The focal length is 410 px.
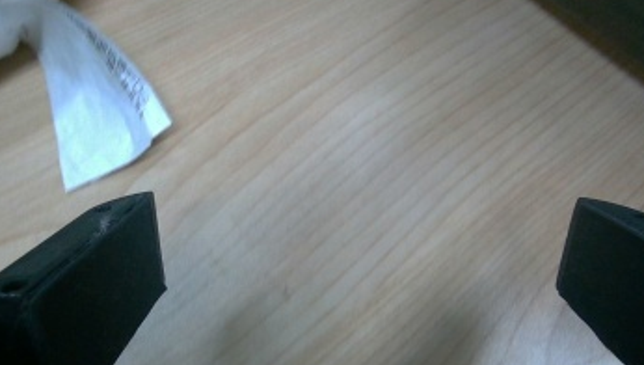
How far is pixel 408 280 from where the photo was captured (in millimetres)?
122

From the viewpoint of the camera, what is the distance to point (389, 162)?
0.463 ft

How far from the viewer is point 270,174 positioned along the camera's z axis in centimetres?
14.0

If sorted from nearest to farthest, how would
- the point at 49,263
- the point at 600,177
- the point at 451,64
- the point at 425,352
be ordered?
the point at 49,263 < the point at 425,352 < the point at 600,177 < the point at 451,64

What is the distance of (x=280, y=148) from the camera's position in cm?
14.4

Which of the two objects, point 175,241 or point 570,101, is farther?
point 570,101

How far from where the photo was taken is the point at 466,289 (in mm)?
121

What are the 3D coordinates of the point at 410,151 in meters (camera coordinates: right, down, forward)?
(0.031, -0.011, 0.143)

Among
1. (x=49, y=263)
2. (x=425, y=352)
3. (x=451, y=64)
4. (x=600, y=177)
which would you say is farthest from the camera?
(x=451, y=64)

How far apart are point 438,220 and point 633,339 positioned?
6.6cm

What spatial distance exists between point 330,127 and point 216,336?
8.0 cm

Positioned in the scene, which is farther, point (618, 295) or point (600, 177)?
point (600, 177)

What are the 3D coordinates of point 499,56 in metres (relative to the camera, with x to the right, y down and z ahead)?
(0.071, -0.050, 0.163)

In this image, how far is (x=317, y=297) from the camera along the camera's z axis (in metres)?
0.120

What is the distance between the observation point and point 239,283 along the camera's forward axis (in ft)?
0.400

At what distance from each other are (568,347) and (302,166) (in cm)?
9.7

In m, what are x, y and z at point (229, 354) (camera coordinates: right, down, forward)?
(-0.026, 0.049, 0.113)

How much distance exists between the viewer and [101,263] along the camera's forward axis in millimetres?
68

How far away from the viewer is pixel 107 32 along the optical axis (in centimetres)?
17.2

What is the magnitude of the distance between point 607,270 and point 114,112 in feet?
0.494

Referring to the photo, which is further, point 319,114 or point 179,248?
point 319,114

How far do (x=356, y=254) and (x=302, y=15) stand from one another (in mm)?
107

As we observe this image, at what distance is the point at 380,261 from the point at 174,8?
0.461ft
